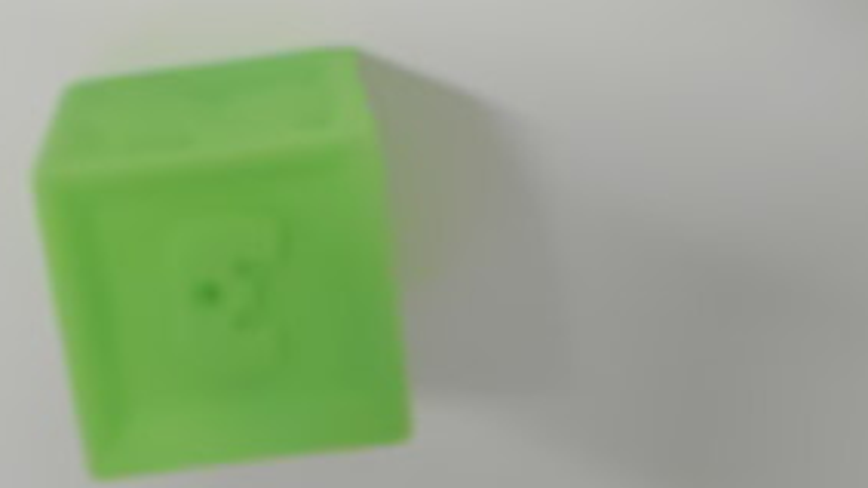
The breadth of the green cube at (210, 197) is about 2.1 in.
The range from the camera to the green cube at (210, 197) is 9.4 in.
